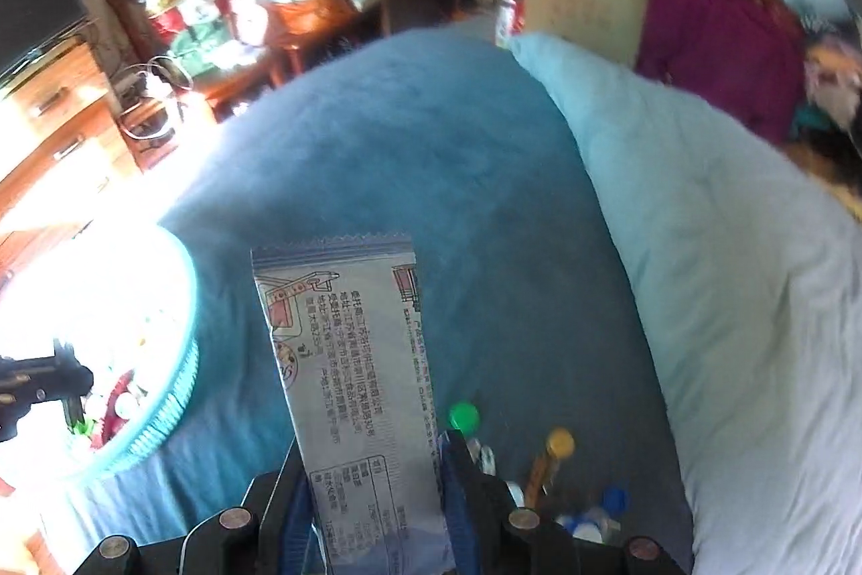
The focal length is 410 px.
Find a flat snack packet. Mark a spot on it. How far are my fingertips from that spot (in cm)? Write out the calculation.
Where the fingertips would meet: pixel (382, 448), depth: about 12.9 cm
Flat snack packet: pixel (355, 391), depth: about 10.0 cm
Ahead = object depth - fingertip depth = 10.0 - 12.9 = -2.9 cm
Right of the fingertips: about -0.7 cm
Down from the fingertips: about -2.3 cm
Distance = sqrt(ahead^2 + right^2 + down^2) = sqrt((-2.9)^2 + (-0.7)^2 + (-2.3)^2) = 3.8 cm
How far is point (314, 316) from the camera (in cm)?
9.8
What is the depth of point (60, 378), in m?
0.168
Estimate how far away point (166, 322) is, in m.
0.494
